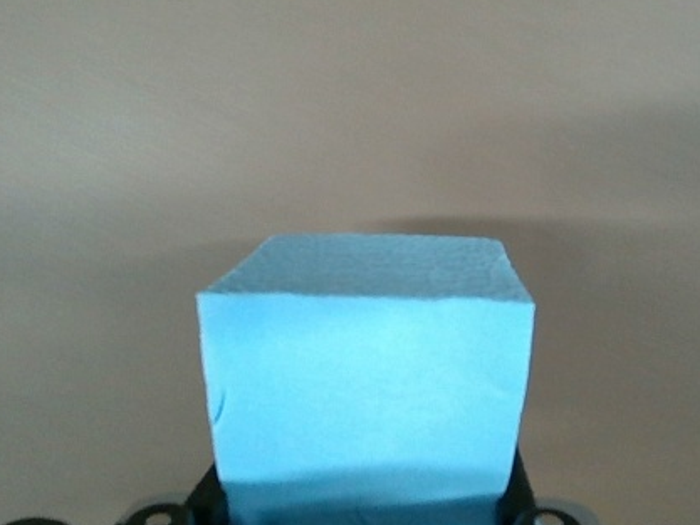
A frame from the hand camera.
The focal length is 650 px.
### In this photo, does the light blue block at (365,371) lie less than 20 cm from the point the shot was taken from?
Yep.

### Say the depth of the spot at pixel (121,405).
23.9 cm.

### Estimate the true distance between the spot at pixel (412,510) and the light blue block at (365,371).
3.1 cm.

### Which one's further back, the spot at pixel (412,510) or the spot at pixel (210,447)?
The spot at pixel (210,447).

### Give an estimate of the distance between the spot at pixel (264,343) and the spot at pixel (210,447).
13.2 cm.

### Is it the spot at pixel (699,309) or the spot at pixel (264,343) that's closer to the camera?
The spot at pixel (264,343).

